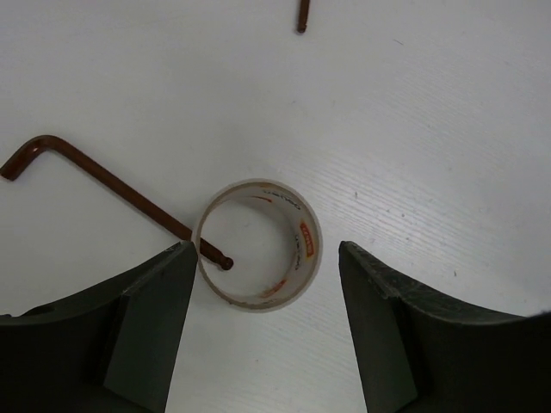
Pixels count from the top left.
viewer distance to the spot at (417,143) ... 11 inches
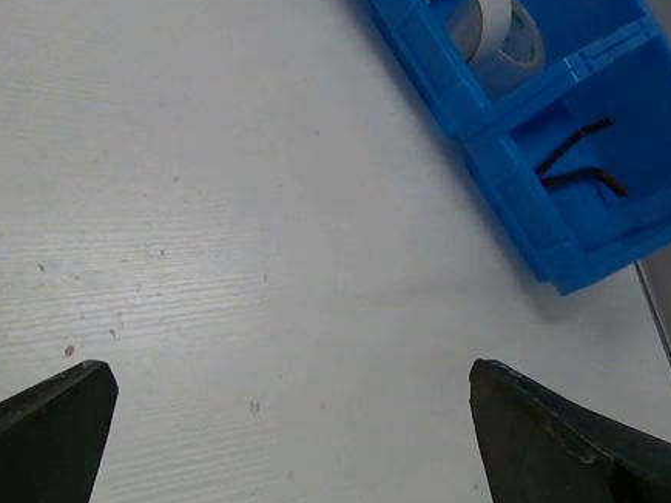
viewer distance to the spot at (590,151) ... 26 inches
